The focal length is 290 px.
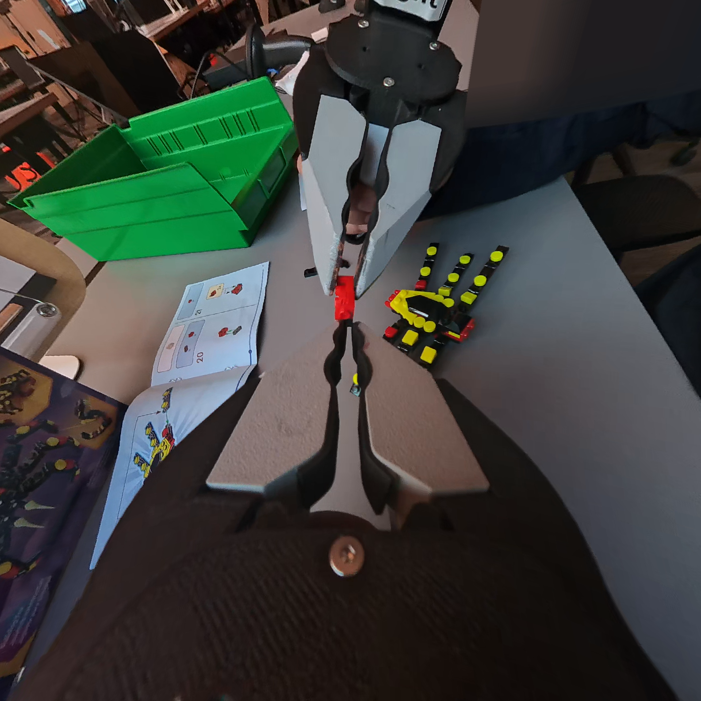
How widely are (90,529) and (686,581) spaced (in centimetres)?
32.8

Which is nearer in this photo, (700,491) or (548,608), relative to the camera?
(548,608)

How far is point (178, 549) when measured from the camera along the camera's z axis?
0.177ft

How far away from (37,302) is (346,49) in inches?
12.00

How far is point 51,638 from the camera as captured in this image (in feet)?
0.560

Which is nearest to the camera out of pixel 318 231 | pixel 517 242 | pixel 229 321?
pixel 318 231

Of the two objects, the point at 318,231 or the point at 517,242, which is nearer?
the point at 318,231

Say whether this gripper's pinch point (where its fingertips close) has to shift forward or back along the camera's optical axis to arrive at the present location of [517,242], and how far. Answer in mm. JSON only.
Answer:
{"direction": "forward", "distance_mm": 96}

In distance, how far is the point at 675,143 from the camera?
1.260 metres

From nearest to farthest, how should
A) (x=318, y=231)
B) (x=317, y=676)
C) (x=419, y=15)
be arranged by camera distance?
(x=317, y=676) < (x=318, y=231) < (x=419, y=15)

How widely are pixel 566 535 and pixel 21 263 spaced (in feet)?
1.311

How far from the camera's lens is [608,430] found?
0.518ft

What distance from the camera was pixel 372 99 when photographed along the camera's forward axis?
155 millimetres

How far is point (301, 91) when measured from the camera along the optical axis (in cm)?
14.6

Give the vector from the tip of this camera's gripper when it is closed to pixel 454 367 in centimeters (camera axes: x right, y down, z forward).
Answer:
(7.1, 2.7, 4.9)

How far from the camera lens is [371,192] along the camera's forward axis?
7.60 inches

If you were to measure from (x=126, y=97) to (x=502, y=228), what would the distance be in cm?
82.0

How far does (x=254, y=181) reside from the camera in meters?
0.329

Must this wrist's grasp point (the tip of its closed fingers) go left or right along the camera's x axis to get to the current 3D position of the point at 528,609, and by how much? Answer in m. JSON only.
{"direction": "right", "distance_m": 0.027}

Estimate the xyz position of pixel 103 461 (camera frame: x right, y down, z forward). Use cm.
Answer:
(-18.5, 8.3, 22.0)

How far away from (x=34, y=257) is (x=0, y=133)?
175.4 centimetres

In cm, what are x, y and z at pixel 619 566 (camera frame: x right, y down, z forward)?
(11.8, 9.5, 12.9)

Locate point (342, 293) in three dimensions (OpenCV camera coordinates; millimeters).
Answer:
(-4, -26, 132)

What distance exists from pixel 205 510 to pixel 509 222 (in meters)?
0.304

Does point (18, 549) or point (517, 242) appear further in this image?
point (517, 242)

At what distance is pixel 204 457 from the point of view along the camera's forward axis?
7.0 centimetres

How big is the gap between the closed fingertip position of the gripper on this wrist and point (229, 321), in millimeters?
173
